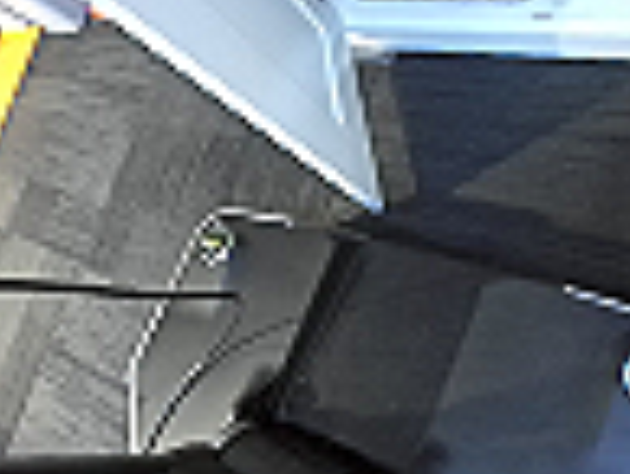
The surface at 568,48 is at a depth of 900 millimetres.
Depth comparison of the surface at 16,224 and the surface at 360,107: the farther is the surface at 16,224.
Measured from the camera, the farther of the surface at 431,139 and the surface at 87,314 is the surface at 87,314.
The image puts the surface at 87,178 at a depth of 1430 millimetres.
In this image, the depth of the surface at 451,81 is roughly 1005 millimetres.
